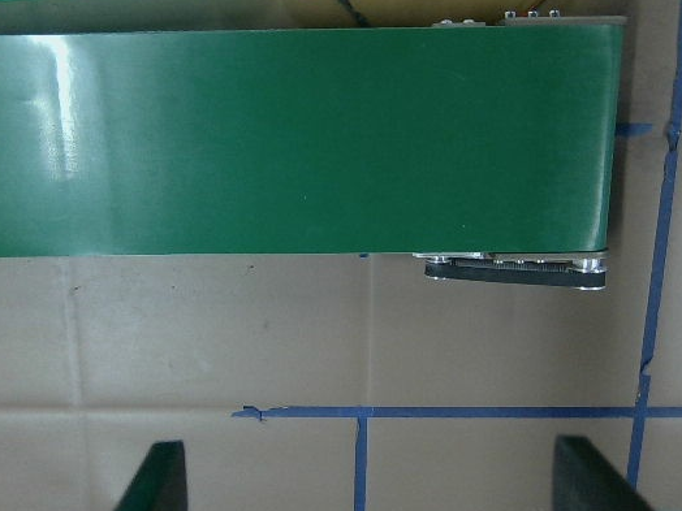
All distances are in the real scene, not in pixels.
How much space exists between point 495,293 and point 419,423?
13.1cm

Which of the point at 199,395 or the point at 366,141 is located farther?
the point at 199,395

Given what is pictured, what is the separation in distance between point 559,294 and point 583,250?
0.293 feet

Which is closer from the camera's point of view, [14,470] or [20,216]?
[20,216]

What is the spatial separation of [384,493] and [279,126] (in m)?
0.34

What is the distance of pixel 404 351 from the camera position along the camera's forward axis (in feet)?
1.67

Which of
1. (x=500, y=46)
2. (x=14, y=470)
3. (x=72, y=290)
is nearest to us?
(x=500, y=46)

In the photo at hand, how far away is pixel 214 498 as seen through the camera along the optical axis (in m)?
0.54

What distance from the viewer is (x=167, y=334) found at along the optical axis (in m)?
0.51

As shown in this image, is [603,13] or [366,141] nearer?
[366,141]

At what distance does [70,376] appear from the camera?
513 mm

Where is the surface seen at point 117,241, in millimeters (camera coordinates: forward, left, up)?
(411, 154, 10)

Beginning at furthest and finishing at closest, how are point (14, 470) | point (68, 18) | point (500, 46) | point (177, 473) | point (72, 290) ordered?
point (14, 470) > point (72, 290) > point (68, 18) > point (500, 46) > point (177, 473)

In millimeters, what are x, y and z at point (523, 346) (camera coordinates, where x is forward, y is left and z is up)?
(510, -152, -76)

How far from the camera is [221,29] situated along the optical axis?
44.3 centimetres

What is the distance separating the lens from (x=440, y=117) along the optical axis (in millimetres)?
395

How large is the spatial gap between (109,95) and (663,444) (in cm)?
52.9

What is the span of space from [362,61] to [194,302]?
0.24m

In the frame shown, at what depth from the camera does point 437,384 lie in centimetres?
51.8

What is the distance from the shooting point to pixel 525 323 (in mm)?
504

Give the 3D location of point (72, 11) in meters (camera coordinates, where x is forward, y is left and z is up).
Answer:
(0.438, 0.201, 0.183)

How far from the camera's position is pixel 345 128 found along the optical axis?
395 mm

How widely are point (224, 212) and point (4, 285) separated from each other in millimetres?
223
